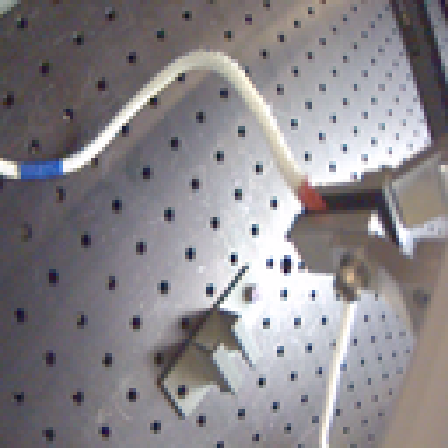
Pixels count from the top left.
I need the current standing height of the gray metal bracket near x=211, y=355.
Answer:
3.0 centimeters.
